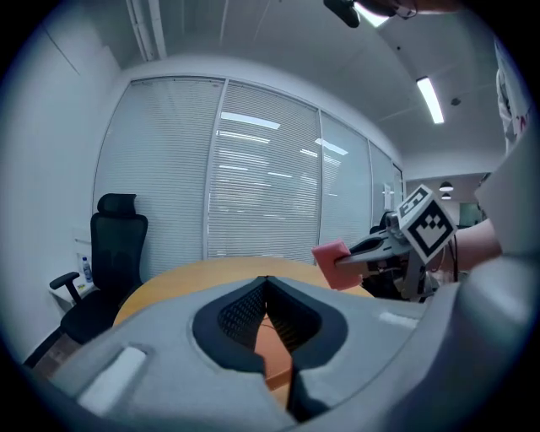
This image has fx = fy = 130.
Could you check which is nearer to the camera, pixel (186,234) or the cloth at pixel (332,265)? the cloth at pixel (332,265)
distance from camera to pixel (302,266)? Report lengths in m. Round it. roughly 0.81 m
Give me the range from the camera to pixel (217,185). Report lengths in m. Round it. roughly 0.97 m
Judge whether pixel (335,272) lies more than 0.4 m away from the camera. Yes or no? no
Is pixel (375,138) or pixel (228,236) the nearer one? pixel (228,236)
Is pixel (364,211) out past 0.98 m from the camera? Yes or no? yes
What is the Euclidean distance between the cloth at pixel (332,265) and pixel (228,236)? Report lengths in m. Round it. roughly 0.92 m
